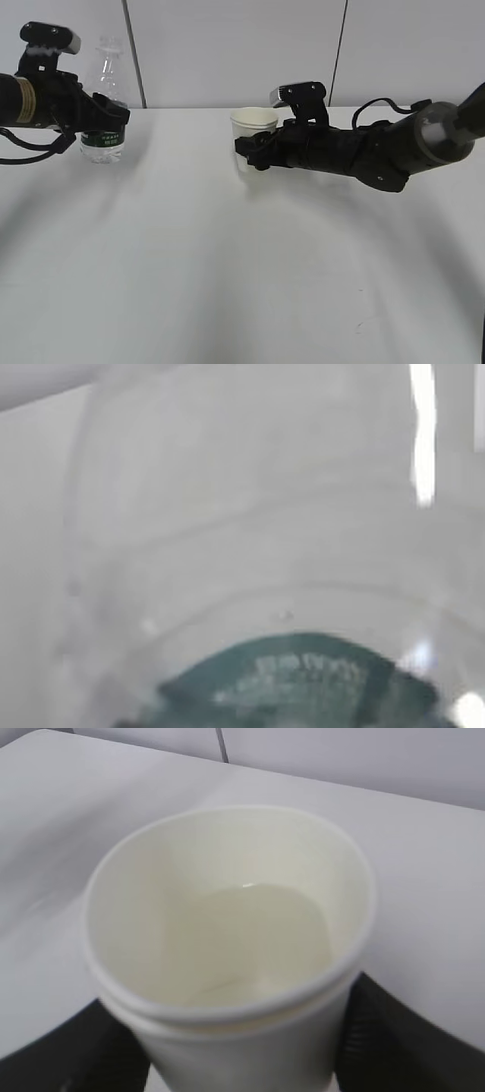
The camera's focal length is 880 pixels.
Q1. For the log: distance between the surface at (35, 685) and the surface at (18, 571), in m?
A1. 0.046 meters

Q2. Which of the surface at (20, 424) or the surface at (35, 685) is the shorter distance from the camera?
A2. The surface at (35, 685)

Q3. The surface at (20, 543) and the surface at (78, 419): distance, in m?
A3. 0.063 meters

Q4. From this vantage point, how far off is the surface at (18, 571), in m?
A4. 0.311 meters

Q5. Is the surface at (20, 543) at less than 0.45 meters from the camera?
A5. Yes

Q6. Tell me how far into the scene the surface at (78, 419) sits, measured from the camera. Measure in m.
A6. 0.355 meters

